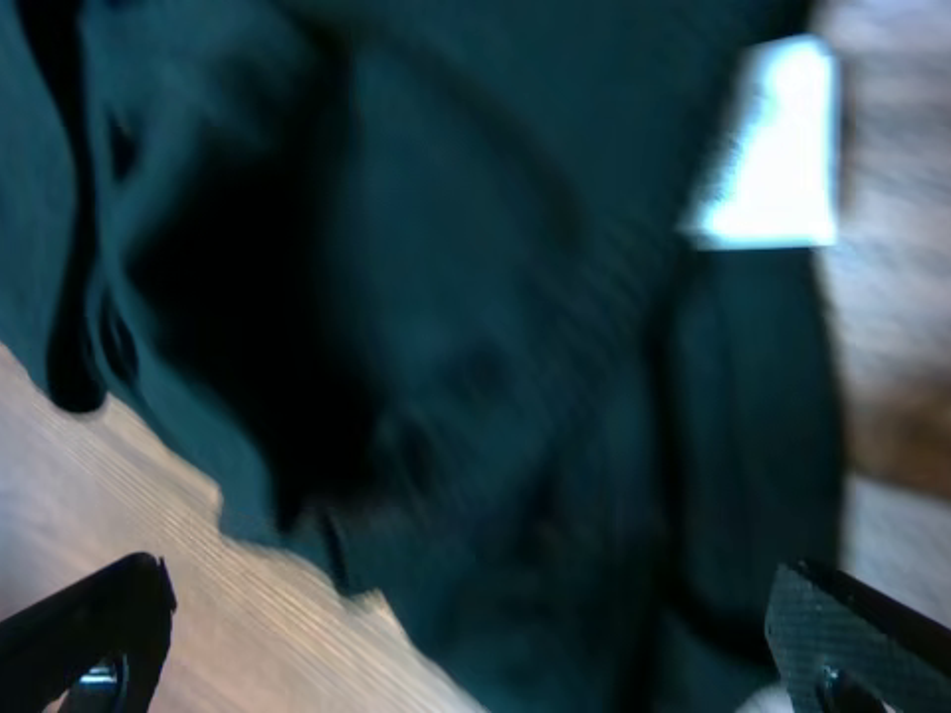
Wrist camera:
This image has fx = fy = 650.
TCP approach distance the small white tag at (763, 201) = 1.1 inches
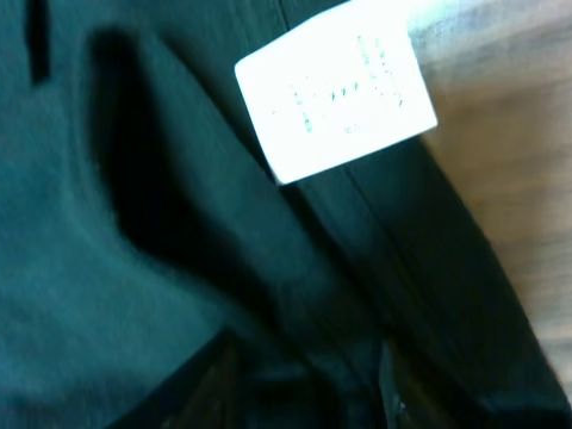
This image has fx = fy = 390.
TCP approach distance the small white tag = 0.5 inches
